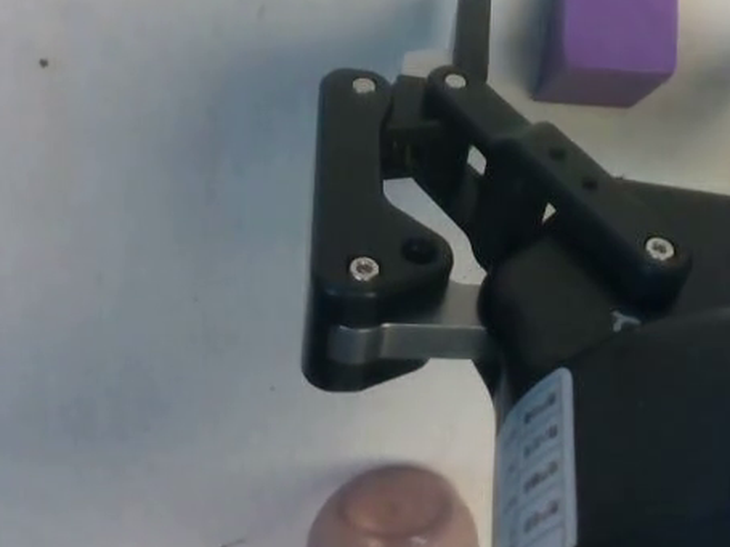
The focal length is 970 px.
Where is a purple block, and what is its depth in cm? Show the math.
Position in the image: (612, 42)
Opposite edges: (557, 1), (676, 11)
Size in pixels = √((676 - 557)² + (11 - 1)²) = 119 px
True size ≈ 2.9 cm
Distance from the camera = focal length · true size / size in pixels = 970 · 2.9 / 119 = 23.6 cm
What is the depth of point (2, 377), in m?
0.325
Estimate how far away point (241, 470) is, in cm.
36.6
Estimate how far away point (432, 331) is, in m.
0.146
